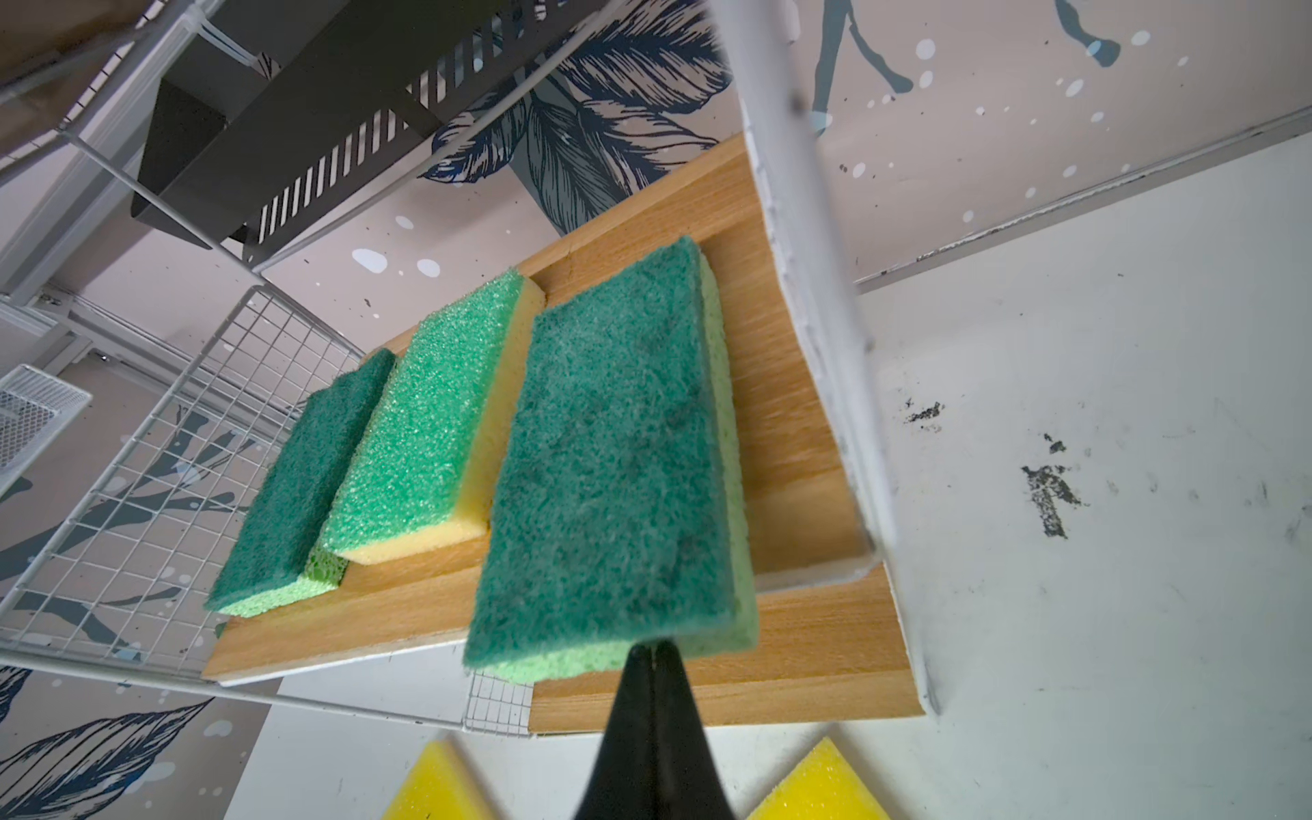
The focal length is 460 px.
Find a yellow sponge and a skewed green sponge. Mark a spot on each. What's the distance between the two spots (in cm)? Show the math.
Yellow sponge: at (822, 790), depth ≈ 26.1 cm
Skewed green sponge: at (617, 565), depth ≈ 10.1 cm
Gap in the image plane ≈ 20.1 cm
Depth gap = 26.1 − 10.1 = 16.0 cm
Distance = √(gap in the image plane² + depth gap²) = √(20.1² + 16.0²) = 25.7 cm
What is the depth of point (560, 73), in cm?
37.1
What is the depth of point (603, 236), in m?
0.230
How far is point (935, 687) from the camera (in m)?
0.276
